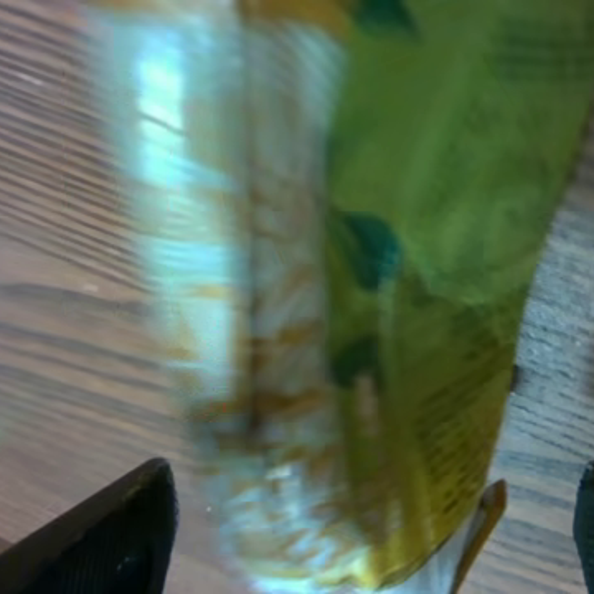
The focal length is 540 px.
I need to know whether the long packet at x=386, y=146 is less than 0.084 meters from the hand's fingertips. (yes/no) yes
